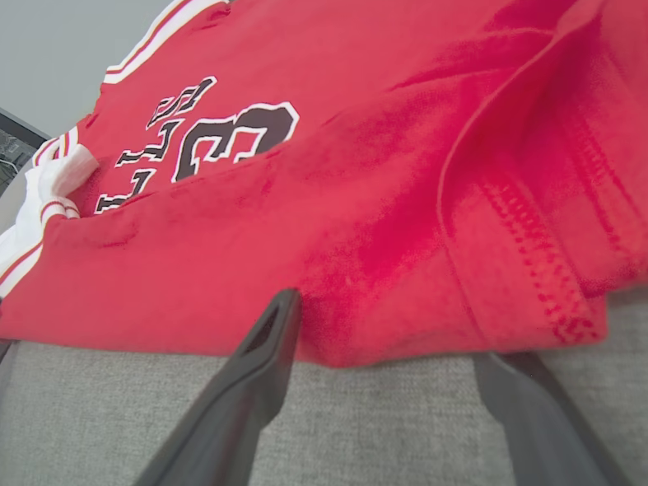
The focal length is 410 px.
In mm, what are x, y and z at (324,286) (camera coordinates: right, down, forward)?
(0, 12, 114)

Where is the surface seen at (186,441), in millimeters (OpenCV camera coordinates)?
(-21, 30, 66)

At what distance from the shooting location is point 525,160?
0.089m

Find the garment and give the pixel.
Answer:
[387, 139]

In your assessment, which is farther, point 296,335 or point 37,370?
point 37,370

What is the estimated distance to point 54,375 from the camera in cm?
21.7

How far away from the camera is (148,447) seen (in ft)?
0.513

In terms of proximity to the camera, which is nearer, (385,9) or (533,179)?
(533,179)

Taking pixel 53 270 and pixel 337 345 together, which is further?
pixel 53 270

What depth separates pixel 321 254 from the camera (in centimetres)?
11.6

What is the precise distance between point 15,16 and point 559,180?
972 millimetres

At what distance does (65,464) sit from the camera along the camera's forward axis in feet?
0.612

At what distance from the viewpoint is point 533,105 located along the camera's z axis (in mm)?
89

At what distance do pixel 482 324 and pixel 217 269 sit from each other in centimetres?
9.6

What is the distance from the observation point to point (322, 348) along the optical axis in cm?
11.5

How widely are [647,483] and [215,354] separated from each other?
12.3cm

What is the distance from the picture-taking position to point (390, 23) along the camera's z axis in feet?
0.493

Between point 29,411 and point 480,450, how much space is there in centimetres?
22.8
